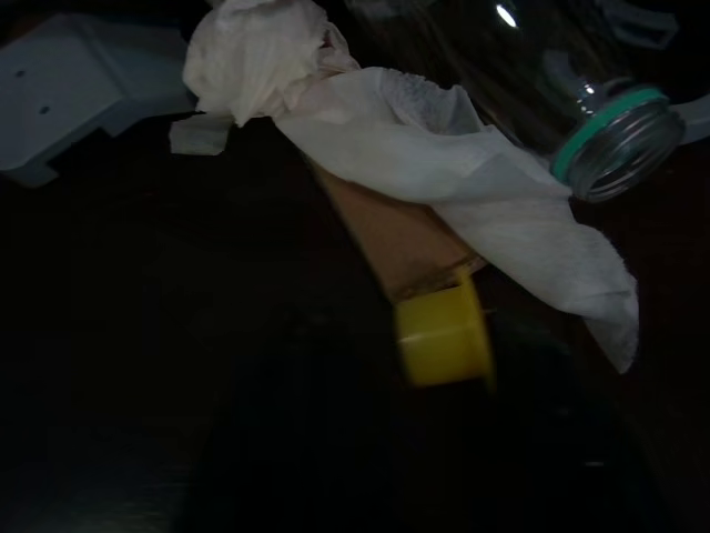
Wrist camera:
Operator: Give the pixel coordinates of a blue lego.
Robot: not in the image
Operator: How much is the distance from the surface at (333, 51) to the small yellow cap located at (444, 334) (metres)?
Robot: 0.126
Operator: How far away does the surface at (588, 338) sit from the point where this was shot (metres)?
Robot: 0.114
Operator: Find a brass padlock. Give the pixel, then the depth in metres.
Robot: no brass padlock visible
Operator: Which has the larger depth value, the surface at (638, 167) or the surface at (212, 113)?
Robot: surface at (212, 113)
